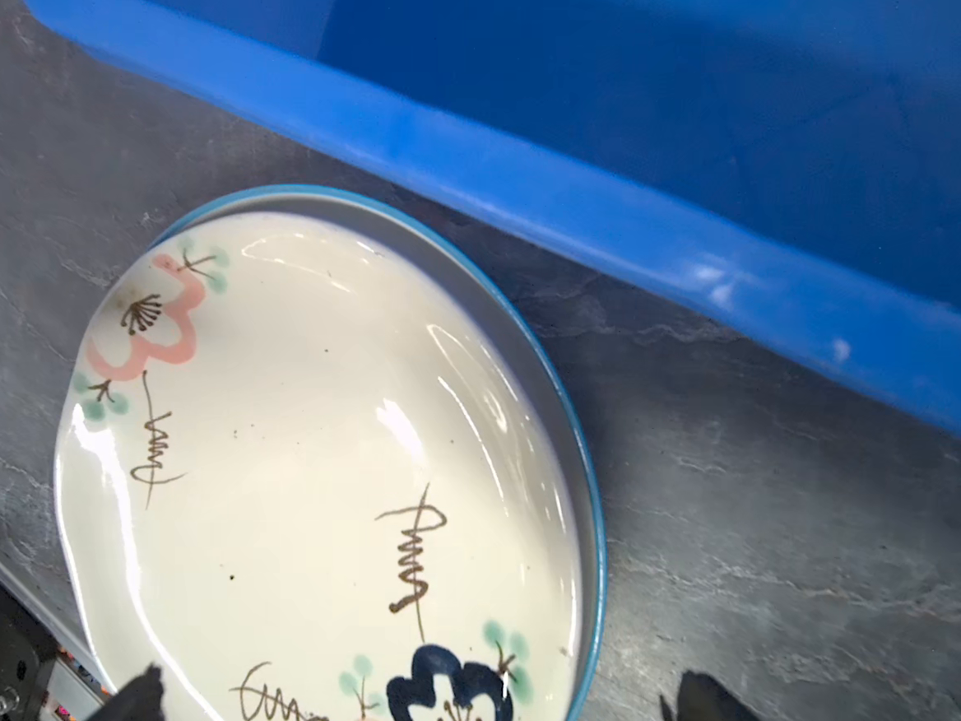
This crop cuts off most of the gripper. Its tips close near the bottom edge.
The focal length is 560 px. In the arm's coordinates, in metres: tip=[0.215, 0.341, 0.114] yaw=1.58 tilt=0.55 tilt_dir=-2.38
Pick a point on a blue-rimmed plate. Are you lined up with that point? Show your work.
Blue-rimmed plate: pixel (595, 514)
Going straight down, the gripper lands at: (505, 567)
Error right in the picture ≈ 0.023 m
Error up in the picture ≈ 0.017 m
Picture right, in the arm's axes = (cos(yaw), sin(yaw)) = (cos(1.58), sin(1.58)) = (-0.009, 1.000)
Picture up, in the arm's axes = (-sin(yaw), cos(yaw)) = (-1.000, -0.009)
Move = error right * picture right + error up * picture up = 0.023 * (-0.009, 1.000) + 0.017 * (-1.000, -0.009) = (-0.017, 0.023) m
Target = tip + move = (0.215, 0.341) + (-0.017, 0.023) = (0.198, 0.364) m
Length of the move = sqrt((-0.017)^2 + 0.023^2) = 0.029 m
Lined up (within 0.02 m)? 0.029 >= 0.02, so no
